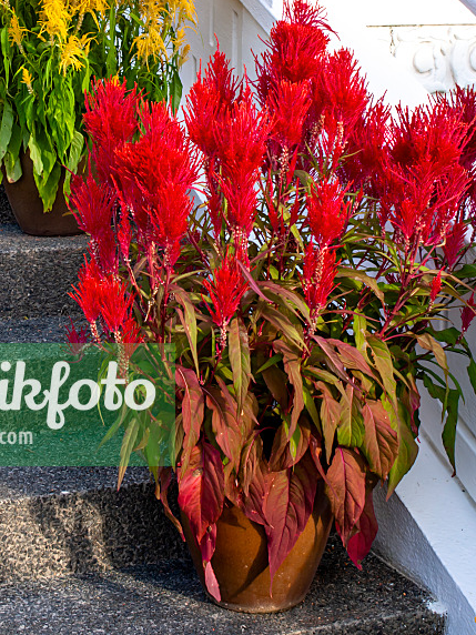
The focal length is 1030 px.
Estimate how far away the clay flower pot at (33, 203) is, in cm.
260.0
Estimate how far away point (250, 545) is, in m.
1.693
